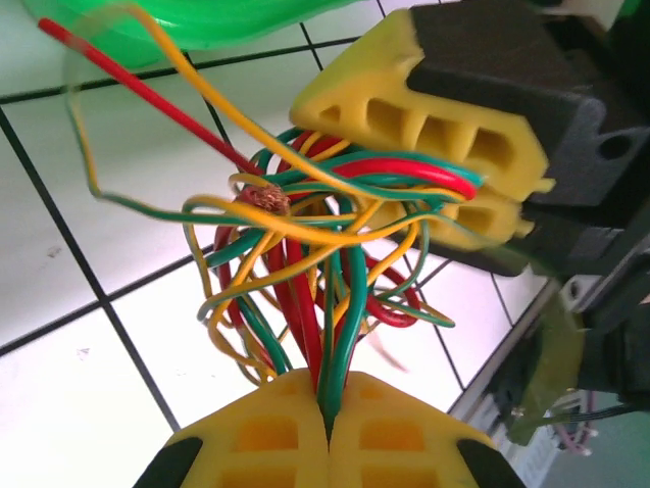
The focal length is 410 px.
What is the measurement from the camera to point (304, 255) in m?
0.087

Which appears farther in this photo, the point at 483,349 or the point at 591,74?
the point at 483,349

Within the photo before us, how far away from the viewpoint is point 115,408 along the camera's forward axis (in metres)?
0.186

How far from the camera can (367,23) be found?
0.338 m

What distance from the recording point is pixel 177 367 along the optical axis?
0.672ft

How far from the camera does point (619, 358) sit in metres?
0.340

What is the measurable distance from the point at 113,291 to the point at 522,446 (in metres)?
0.374

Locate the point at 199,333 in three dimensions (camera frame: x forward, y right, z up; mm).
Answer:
(214, -67, -48)

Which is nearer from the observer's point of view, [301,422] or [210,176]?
[301,422]

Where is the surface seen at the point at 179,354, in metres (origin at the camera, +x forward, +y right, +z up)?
(0.206, -0.075, -0.057)

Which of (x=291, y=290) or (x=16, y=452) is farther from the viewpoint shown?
(x=16, y=452)

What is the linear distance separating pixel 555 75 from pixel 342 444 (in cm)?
8.0

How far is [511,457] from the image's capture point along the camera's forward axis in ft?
1.180

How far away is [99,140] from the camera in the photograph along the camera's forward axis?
0.200m

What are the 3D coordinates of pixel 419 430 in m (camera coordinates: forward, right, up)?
(0.067, 0.016, -0.031)

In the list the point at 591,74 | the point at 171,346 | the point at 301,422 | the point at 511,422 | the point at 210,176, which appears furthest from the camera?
the point at 511,422

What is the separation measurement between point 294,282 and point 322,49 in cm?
26.6

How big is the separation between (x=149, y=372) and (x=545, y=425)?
37.1cm

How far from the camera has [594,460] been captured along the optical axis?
45.5 centimetres

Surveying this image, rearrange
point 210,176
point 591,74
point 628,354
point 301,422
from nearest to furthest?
point 301,422, point 591,74, point 210,176, point 628,354

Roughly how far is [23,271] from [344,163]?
0.528 feet

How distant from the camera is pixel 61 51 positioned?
0.196 meters

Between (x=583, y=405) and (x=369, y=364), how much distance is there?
251 mm
